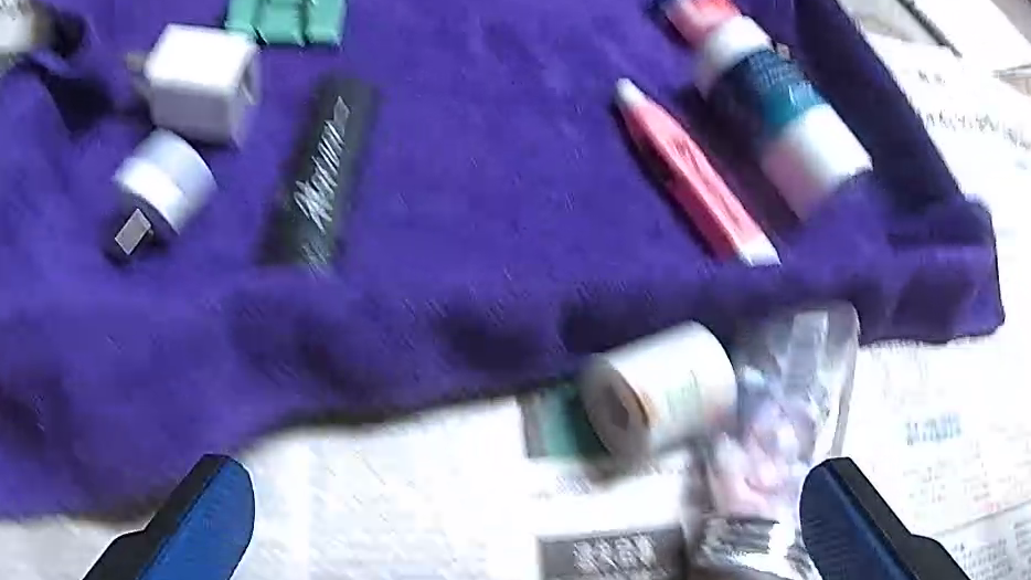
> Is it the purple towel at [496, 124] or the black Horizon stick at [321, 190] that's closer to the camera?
the black Horizon stick
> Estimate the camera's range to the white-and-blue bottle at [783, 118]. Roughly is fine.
roughly 22 cm
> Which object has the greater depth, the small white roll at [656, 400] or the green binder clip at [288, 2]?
the green binder clip
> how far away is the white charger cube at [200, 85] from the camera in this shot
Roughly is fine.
roughly 17 cm
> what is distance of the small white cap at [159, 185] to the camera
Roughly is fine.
roughly 16 cm
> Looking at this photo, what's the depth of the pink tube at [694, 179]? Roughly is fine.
roughly 22 cm
